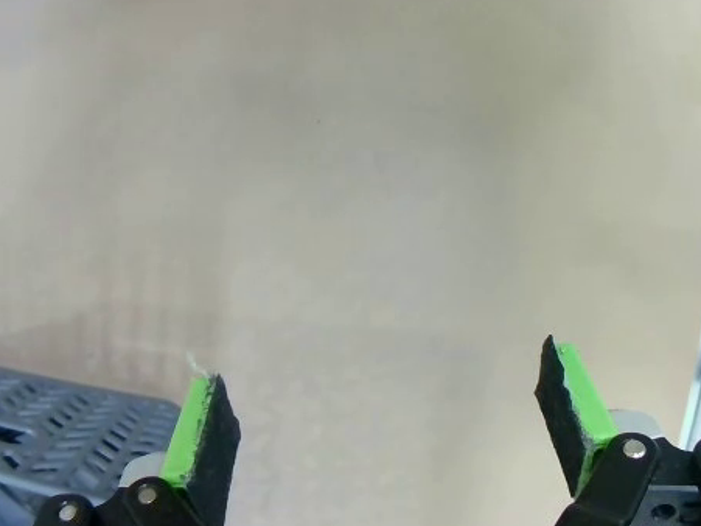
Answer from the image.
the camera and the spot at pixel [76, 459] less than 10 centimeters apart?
No.
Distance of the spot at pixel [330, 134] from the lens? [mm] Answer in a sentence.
The distance from the camera to the spot at pixel [330, 134] is 288 millimeters.
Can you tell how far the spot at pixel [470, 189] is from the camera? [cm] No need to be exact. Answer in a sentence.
The z-distance from the camera to the spot at pixel [470, 189] is 30 centimeters.
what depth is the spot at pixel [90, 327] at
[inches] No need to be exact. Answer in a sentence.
Seen from the camera, the spot at pixel [90, 327] lies at a depth of 12 inches.
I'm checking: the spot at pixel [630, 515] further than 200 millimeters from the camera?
No.
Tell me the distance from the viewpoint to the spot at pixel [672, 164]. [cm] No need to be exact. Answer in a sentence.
The spot at pixel [672, 164] sits 30 centimeters from the camera.
